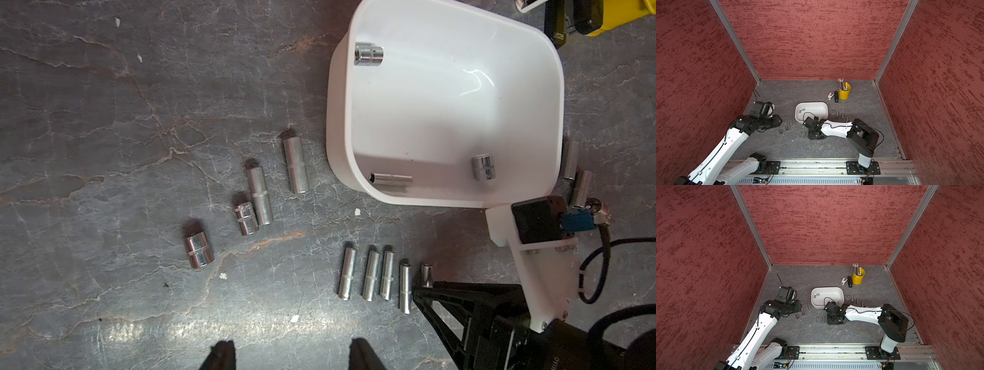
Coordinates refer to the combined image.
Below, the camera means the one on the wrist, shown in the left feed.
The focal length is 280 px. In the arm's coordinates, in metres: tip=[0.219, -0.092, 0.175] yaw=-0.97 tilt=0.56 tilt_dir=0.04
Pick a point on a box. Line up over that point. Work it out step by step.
Box: at (445, 101)
Going straight down, the gripper lands at: (233, 252)
Error right in the image: about 0.238 m
Error up in the image: about 0.144 m
Image right, in the arm's axes = (cos(yaw), sin(yaw)) = (cos(-0.97), sin(-0.97)) = (0.565, -0.825)
Image up, in the arm's axes = (-sin(yaw), cos(yaw)) = (0.825, 0.565)
Move = error right * image right + error up * image up = 0.238 * (0.565, -0.825) + 0.144 * (0.825, 0.565) = (0.253, -0.115) m
New position = tip + move = (0.219, -0.092) + (0.253, -0.115) = (0.472, -0.207) m
Length of the move = sqrt(0.253^2 + (-0.115)^2) = 0.278 m
Lined up before the move (within 0.02 m)? 0.278 >= 0.02, so no
